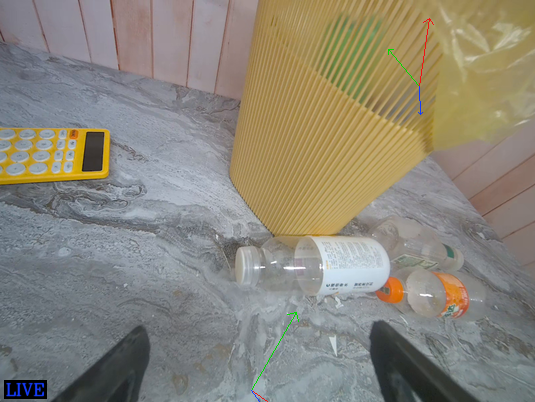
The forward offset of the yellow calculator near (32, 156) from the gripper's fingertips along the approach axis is 19.6 centimeters.
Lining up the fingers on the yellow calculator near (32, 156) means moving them 26.6 centimeters left and 1.7 centimeters up.
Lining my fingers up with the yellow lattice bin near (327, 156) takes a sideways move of 6.1 centimeters right.
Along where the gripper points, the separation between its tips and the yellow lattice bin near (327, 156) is 14.1 centimeters.
